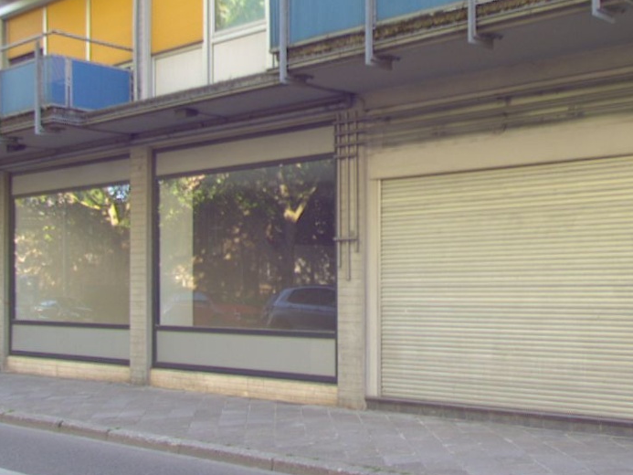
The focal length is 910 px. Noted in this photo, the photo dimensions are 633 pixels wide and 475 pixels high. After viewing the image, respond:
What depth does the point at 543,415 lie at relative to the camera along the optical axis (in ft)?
29.2

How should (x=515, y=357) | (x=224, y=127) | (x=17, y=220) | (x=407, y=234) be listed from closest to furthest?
(x=515, y=357) < (x=407, y=234) < (x=224, y=127) < (x=17, y=220)

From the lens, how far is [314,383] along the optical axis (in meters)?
10.9

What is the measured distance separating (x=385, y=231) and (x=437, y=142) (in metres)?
1.17

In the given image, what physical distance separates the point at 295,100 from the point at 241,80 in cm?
150

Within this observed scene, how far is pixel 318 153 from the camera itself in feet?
36.4

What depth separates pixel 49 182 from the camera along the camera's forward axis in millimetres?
14982

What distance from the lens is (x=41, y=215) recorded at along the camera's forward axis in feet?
53.7

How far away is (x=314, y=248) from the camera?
71.6 feet

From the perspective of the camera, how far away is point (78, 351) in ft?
46.9

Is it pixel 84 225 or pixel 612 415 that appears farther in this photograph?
pixel 84 225

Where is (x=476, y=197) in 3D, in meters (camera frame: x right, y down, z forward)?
(1.68, -0.40, 9.55)

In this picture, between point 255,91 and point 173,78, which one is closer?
point 255,91

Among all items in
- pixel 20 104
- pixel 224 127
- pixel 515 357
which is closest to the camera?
pixel 515 357

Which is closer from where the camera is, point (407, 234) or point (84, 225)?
point (407, 234)

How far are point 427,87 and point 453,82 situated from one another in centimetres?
32

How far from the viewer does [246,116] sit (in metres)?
11.8

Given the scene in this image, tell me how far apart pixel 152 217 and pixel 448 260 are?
5101 millimetres

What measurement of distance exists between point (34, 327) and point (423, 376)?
7.82 meters

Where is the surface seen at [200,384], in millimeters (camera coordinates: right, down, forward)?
(-1566, 1937, 12294)

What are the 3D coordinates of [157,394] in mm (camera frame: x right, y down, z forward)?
(-2203, 2113, 12565)

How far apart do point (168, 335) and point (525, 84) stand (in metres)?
6.25

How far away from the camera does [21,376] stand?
49.9 ft
